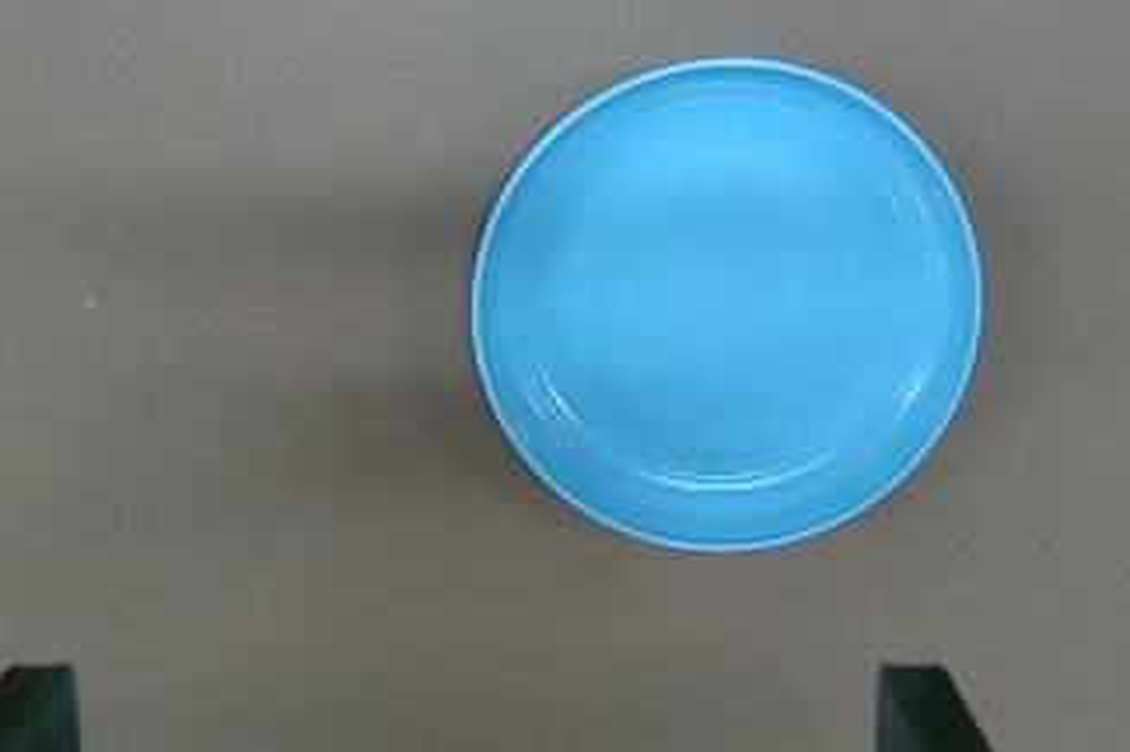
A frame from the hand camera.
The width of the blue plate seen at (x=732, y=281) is 20 cm.
